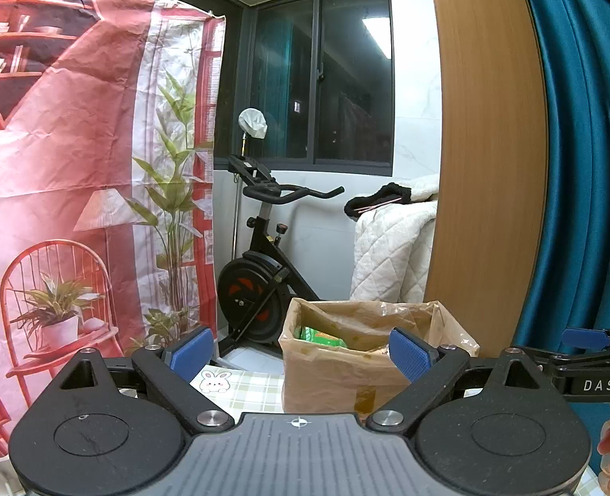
Q1. Is the brown cardboard box at (330,383) set back farther from the camera than the exercise bike at (266,278)?
A1. no

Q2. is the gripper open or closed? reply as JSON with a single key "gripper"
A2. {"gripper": "open"}

Q3. What depth would a depth sensor at the camera report for the spot at (465,311)? No need to be exact.
A3. approx. 74 cm

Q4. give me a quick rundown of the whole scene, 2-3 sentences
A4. A dark gripper with blue pads is in the foreground, with an open brown bag just beyond it on a light checked cloth. Behind that are a black exercise bike by a dark window and a white quilted item with something black on top. A pink-red printed backdrop with plants hangs on the left, and a wood-toned panel and teal curtain are on the right.

Q5. At what distance from the camera does the wooden panel at (489,170) appear? No need to be exact.
A5. approx. 64 cm

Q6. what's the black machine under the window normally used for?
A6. indoor cycling workouts

Q7. Is the white quilt at (390,250) nearer to the point the photo was taken from than the red printed backdrop at (87,190)?
A7. no

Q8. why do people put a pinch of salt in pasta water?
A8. to season the pasta

